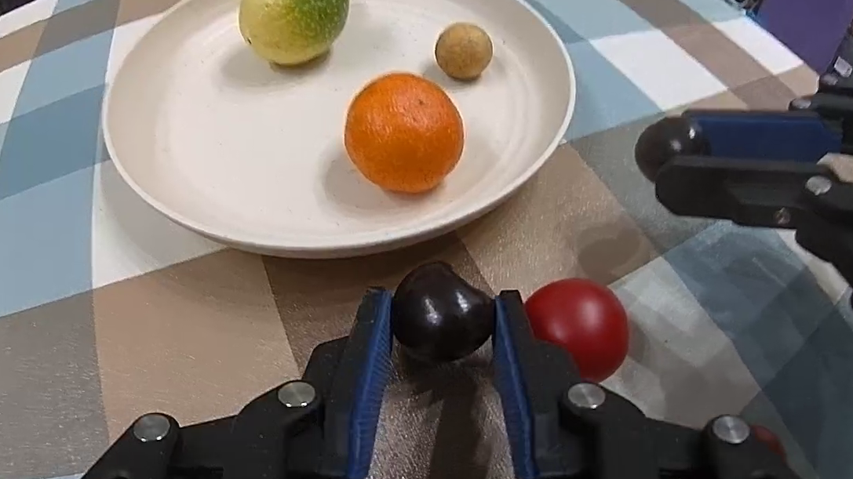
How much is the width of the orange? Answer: 3.9 cm
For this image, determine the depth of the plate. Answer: 18.3 cm
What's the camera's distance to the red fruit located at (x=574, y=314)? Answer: 11.8 cm
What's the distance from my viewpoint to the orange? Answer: 14.9 cm
